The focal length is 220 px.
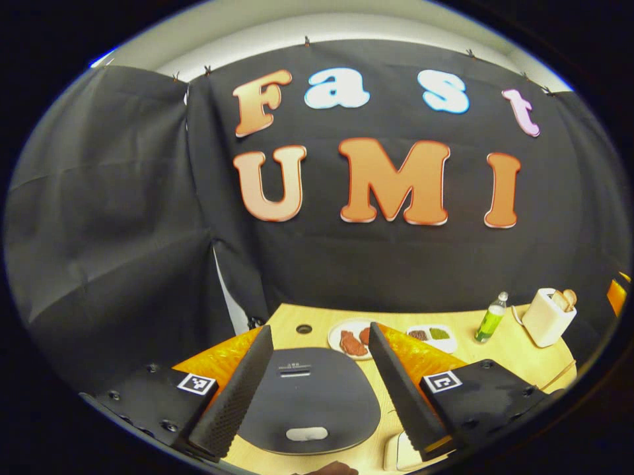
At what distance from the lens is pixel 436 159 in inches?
20.99

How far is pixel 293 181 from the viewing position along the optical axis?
2.388ft

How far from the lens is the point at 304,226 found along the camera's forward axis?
0.768 meters

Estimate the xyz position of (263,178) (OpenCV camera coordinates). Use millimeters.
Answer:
(-211, -264, 779)

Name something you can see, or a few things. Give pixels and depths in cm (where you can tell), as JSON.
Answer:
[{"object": "small dish", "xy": [433, 337], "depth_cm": 52.2}, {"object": "pale wooden bench", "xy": [527, 349]}, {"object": "green bottle", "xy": [491, 319]}, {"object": "light button", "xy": [307, 433]}, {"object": "dark rice cooker", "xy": [308, 402]}, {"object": "cream toaster", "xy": [548, 316]}]

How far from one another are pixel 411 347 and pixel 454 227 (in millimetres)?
603

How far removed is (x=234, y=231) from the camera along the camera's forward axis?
37.43 inches

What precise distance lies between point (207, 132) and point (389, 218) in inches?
36.21

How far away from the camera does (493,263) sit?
1.670ft

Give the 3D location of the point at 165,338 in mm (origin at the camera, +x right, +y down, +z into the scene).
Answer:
(-643, 481, 622)

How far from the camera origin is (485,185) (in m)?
0.484

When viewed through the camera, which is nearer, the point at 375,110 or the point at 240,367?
the point at 240,367

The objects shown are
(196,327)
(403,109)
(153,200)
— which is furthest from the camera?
(196,327)

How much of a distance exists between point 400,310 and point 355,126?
0.757m

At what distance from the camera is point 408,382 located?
2.64 inches

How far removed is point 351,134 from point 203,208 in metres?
0.763

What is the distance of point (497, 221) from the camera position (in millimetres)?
475

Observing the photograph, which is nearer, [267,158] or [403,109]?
[403,109]
